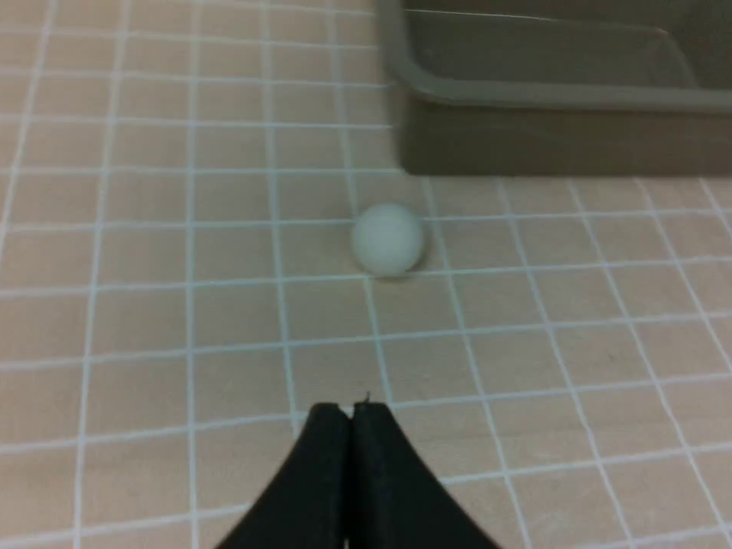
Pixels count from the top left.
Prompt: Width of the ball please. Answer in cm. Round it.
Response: 4

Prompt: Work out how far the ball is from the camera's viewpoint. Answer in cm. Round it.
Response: 36

